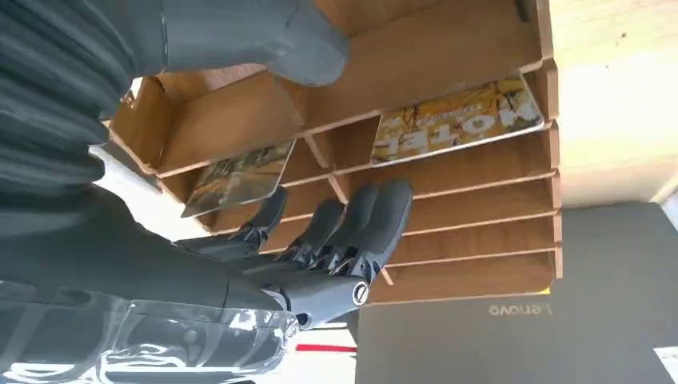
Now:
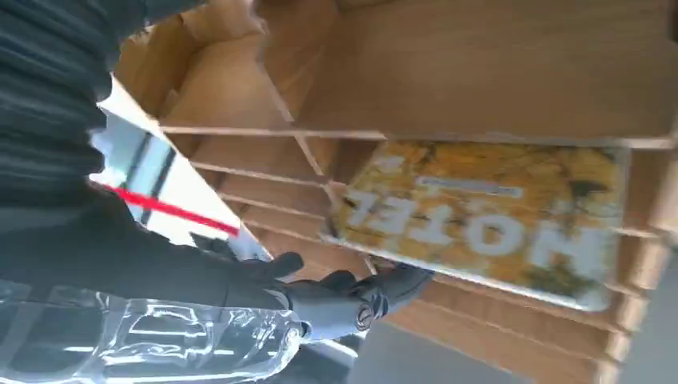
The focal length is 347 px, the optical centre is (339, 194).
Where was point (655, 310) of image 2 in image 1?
[570, 250]
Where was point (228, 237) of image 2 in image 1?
hidden
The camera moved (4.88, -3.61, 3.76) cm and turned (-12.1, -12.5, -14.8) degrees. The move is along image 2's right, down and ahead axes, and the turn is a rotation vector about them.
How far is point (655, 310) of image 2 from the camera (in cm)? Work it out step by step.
Match in image 1: (570, 250)
Lens distortion: small
With the camera's turn undone = (570, 250) rotated by (12.1, 12.5, 14.8) degrees = (671, 257)
Disparity in y = 257 - 310 = -53 px
Pixels from centre = 257 - 194 = 63 px
Depth = (focal length * move down - pixels from centre * move ahead) / disparity = (347 * (-3.61) - 63 * 3.76) / (-53) = (-1252.67 - 236.88) / (-53) = -1489.55 / (-53) = 28.1 cm
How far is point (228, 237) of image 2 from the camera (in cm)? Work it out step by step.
Match in image 1: hidden, so can't triangulate
Depth by eye: about 161.0 cm
